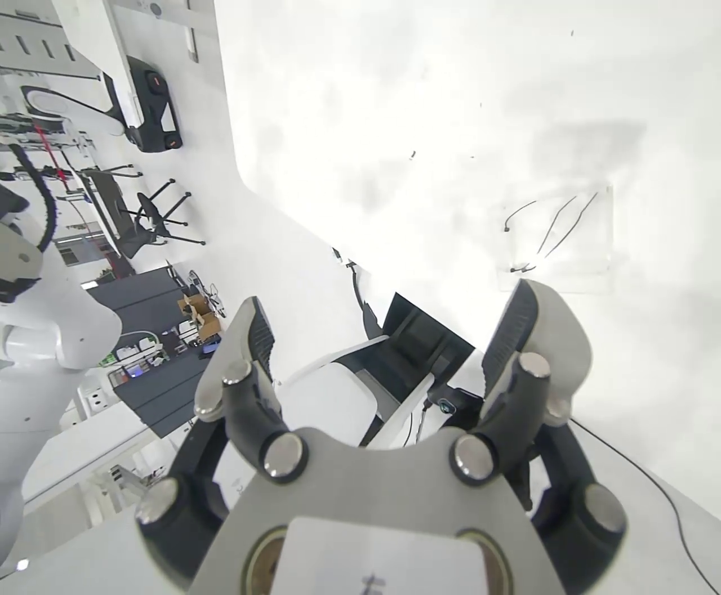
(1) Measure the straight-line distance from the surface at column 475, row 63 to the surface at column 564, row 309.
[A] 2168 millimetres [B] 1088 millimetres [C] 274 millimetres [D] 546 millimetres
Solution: [C]
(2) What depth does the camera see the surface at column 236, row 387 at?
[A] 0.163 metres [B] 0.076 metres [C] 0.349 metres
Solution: [B]
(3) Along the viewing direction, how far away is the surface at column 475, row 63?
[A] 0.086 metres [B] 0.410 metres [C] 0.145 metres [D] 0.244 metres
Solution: [D]
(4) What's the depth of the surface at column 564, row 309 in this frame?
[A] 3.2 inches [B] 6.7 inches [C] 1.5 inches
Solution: [A]
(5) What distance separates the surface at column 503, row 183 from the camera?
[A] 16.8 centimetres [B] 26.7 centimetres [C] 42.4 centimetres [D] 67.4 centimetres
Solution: [B]
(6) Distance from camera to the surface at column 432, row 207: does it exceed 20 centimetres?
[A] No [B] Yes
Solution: [B]
